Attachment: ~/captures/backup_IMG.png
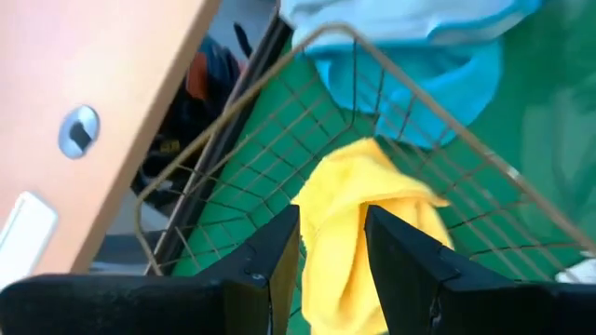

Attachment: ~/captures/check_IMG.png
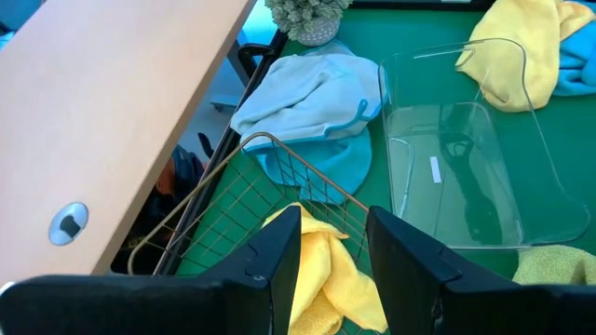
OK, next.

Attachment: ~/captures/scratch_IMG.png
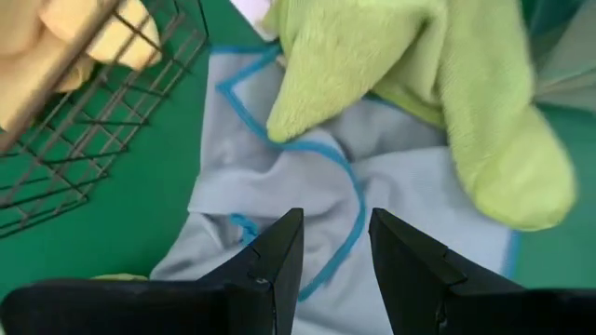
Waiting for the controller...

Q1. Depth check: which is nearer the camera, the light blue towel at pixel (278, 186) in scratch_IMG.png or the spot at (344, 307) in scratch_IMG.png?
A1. The light blue towel at pixel (278, 186) in scratch_IMG.png, it seems.

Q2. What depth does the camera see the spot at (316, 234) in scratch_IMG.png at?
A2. Estimated at 21.4 centimeters.

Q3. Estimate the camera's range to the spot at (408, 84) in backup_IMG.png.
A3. Somewhere near 18.5 centimeters.

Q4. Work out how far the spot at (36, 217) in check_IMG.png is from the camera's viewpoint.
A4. I'd say 54.0 centimeters.

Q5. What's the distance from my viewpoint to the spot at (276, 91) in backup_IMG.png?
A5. Approximately 35.4 centimeters.

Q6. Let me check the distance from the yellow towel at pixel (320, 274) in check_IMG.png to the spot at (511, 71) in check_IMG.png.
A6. My estimate is 38.4 centimeters.

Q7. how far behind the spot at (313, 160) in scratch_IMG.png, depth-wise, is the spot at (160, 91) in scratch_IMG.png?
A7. Looks like 3.2 centimeters.

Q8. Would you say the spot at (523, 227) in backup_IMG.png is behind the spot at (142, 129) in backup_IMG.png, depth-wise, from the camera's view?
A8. no

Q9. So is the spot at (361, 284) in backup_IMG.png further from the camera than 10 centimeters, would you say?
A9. yes

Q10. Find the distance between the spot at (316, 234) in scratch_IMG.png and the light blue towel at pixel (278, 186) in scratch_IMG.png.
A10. Estimated: 4.6 centimeters.

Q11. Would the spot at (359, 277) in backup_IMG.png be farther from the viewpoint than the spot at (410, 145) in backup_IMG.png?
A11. no

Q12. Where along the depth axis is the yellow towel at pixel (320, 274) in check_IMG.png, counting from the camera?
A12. The yellow towel at pixel (320, 274) in check_IMG.png sits about 34.1 centimeters away.

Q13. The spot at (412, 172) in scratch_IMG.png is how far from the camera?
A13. Somewhere near 22.0 centimeters.

